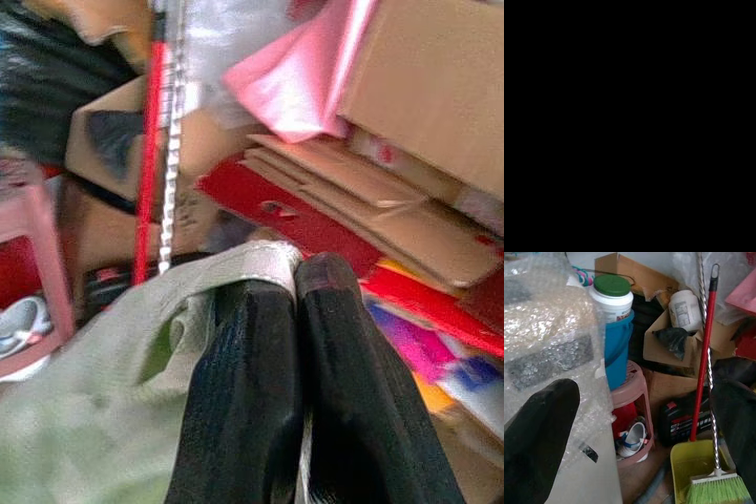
1. Distance, the bubble wrap at (528, 336) to point (564, 280)? Use a full sentence.
Point (564, 280) lies at a distance from the bubble wrap at (528, 336) of about 11.7 cm.
2. What distance separates the bubble wrap at (528, 336) from the camera? Use a full sentence.
From the viewpoint of this photo, the bubble wrap at (528, 336) is 30.0 cm away.
3. Between point (689, 315) and point (651, 273), what's the distance? Tell me briefly.
Straight-line distance, point (689, 315) to point (651, 273): 25.0 cm.
4. Could you estimate how far point (676, 409) is from the camera? Use a full sentence.
Seen from the camera, point (676, 409) lies at a depth of 90.9 cm.
5. Tell me the distance from the viewpoint to point (689, 315). Use a full sentence.
The distance from the camera to point (689, 315) comes out to 89.4 cm.
